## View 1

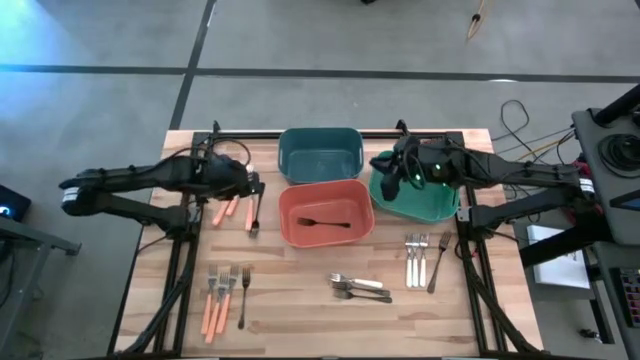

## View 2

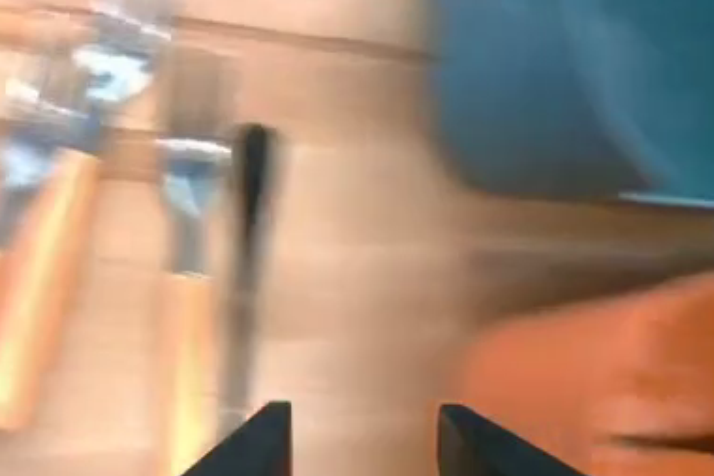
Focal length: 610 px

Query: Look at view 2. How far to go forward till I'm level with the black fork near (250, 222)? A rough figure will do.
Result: 0.16 meters
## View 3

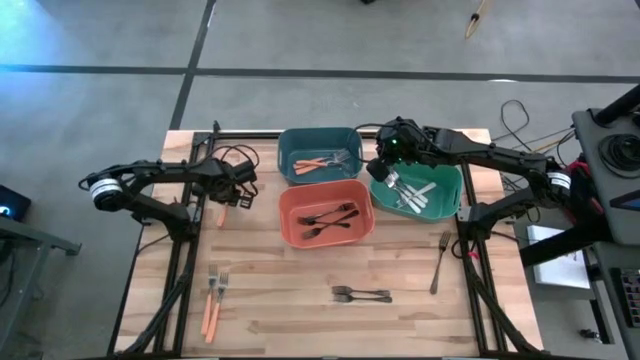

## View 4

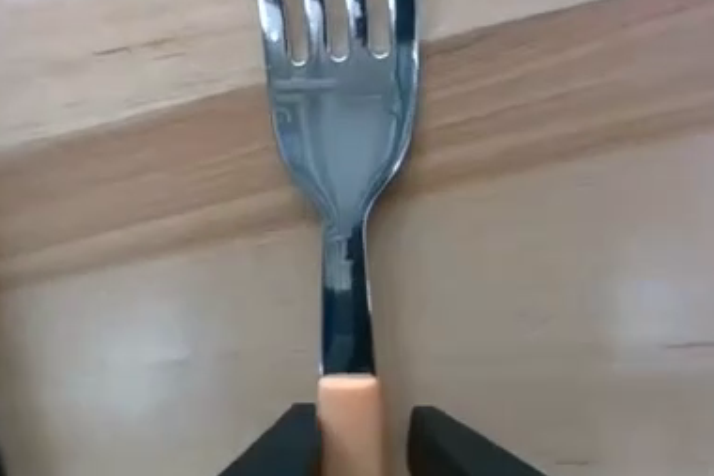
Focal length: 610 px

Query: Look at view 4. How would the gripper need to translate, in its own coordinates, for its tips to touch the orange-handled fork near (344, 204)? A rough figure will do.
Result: left: 0.01 meters / up: 0.04 meters / back: 0.00 meters
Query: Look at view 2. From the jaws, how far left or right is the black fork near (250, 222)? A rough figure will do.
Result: left: 0.04 meters
